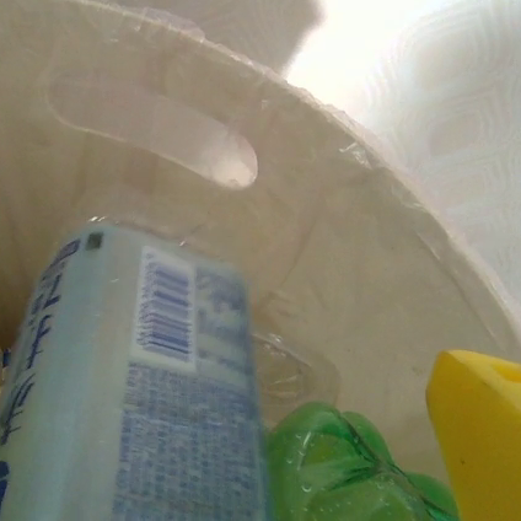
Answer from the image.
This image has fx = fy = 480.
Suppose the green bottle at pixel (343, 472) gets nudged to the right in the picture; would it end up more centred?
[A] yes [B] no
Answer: [B]
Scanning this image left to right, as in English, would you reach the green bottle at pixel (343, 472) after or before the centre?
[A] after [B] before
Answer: [A]
